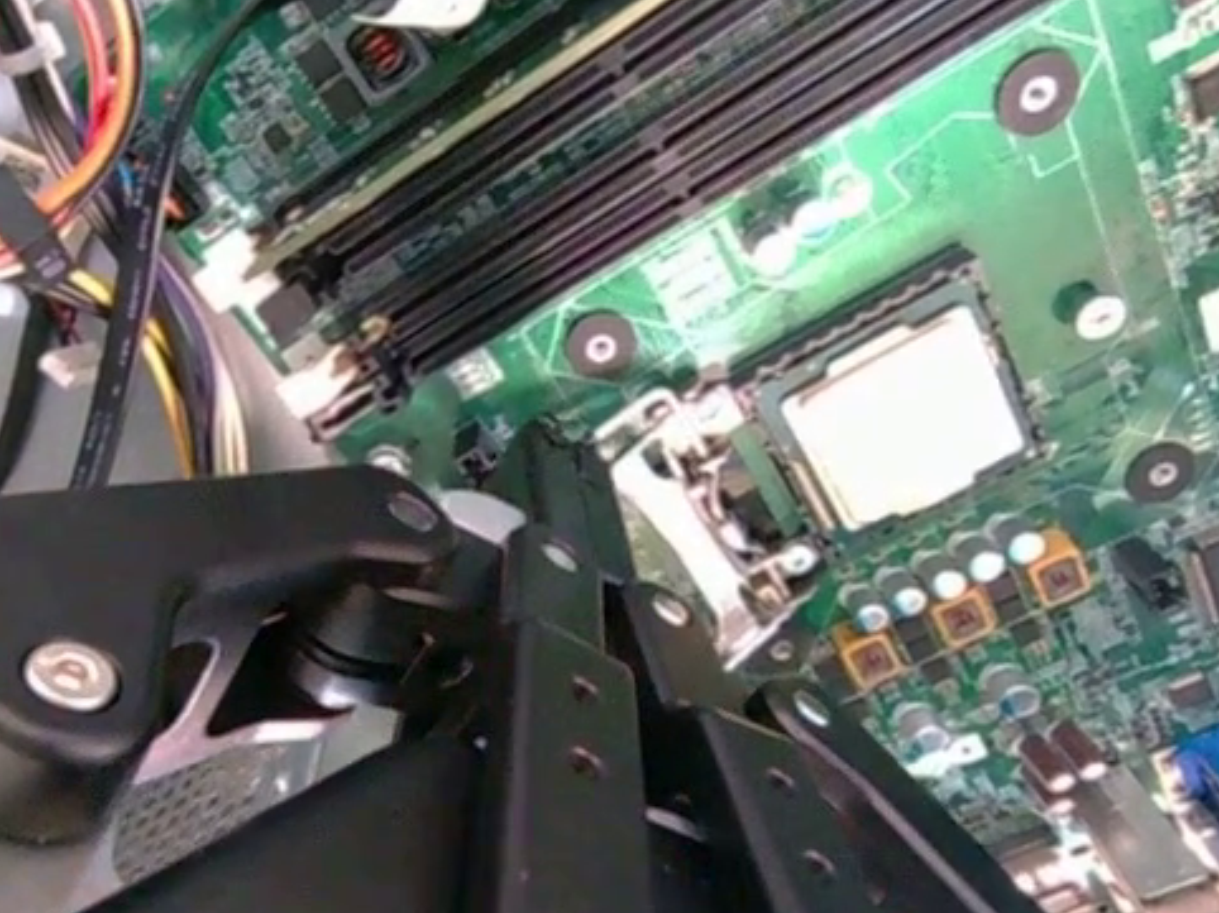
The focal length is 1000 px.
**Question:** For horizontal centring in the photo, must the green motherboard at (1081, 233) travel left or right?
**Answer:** Left.

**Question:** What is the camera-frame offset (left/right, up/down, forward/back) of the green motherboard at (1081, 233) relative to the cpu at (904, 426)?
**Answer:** Right: 2.5 cm, then up: 3.0 cm, then back: 1.1 cm.

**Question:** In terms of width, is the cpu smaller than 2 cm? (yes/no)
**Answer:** No.

